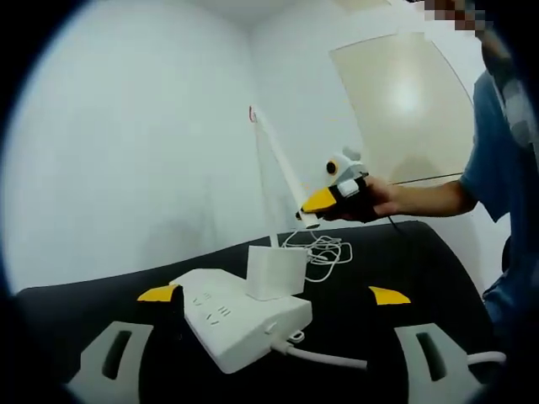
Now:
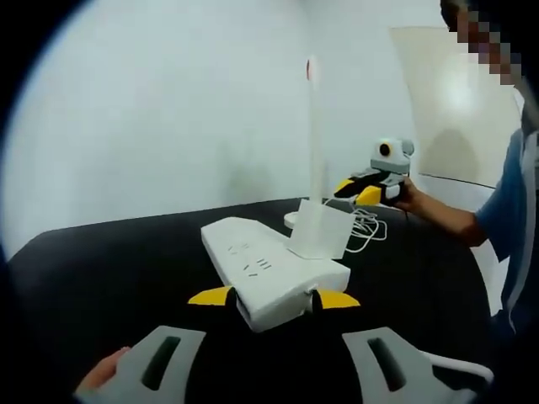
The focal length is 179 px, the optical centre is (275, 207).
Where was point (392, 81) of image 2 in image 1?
[332, 106]
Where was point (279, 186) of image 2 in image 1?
[238, 232]
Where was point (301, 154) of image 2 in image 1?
[254, 197]
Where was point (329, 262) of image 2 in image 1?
[287, 299]
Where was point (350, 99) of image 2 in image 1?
[294, 133]
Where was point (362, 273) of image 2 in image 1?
[329, 301]
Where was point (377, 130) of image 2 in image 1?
[324, 157]
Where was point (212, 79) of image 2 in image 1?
[161, 133]
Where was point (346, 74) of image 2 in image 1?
[287, 109]
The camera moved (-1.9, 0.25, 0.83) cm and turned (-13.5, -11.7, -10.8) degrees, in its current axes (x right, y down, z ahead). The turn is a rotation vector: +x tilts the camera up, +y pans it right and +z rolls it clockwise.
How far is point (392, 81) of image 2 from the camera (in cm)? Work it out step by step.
Match in image 1: (332, 106)
Lens distortion: too large to triangulate
Depth: about 47.6 cm
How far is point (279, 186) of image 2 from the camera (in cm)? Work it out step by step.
Match in image 1: (238, 232)
Lens distortion: small
With the camera's turn undone = (238, 232) rotated by (13.5, 11.7, 10.8) degrees = (275, 186)
Shift in x = 275 - 279 = -4 px, too small to triangulate
Depth: about 74.5 cm
